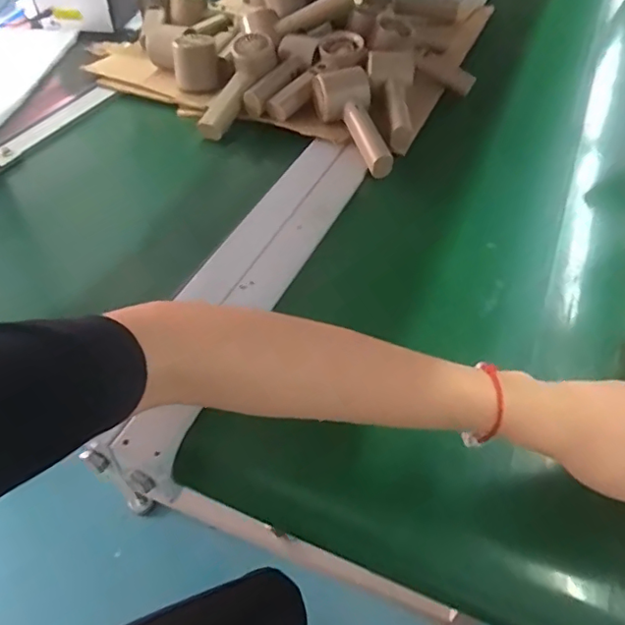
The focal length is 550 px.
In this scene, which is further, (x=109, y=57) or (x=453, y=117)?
(x=109, y=57)

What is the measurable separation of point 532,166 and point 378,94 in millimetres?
206

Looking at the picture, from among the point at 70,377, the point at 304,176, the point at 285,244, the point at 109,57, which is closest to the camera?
the point at 70,377

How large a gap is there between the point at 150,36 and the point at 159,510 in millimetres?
813

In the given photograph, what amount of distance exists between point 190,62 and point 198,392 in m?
0.552

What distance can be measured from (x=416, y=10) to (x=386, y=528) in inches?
32.87

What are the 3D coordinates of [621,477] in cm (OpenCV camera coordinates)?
(16.9, 9.0, 30.2)

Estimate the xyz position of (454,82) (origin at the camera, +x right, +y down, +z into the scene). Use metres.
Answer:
(0.195, -0.317, 0.757)

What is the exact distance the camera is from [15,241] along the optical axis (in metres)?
0.576

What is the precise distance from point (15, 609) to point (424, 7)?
3.958 feet

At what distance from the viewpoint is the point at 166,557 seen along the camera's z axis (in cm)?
101.3

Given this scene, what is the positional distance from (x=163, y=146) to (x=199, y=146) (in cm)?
4.6

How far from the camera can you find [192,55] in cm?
70.3

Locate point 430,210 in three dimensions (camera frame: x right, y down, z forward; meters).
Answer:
(0.128, -0.110, 0.596)

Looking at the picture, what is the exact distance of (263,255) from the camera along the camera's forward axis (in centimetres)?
52.0

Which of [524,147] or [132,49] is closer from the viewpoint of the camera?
[524,147]

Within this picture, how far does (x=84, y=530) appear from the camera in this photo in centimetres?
102.1

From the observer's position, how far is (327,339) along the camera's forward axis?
31.6 centimetres

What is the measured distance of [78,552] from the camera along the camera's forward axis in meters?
0.999

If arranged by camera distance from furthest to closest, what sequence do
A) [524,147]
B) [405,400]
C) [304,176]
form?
[524,147] > [304,176] > [405,400]

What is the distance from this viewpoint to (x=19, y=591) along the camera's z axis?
3.116 ft

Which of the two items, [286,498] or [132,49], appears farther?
[132,49]

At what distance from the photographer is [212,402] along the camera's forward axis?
1.033ft
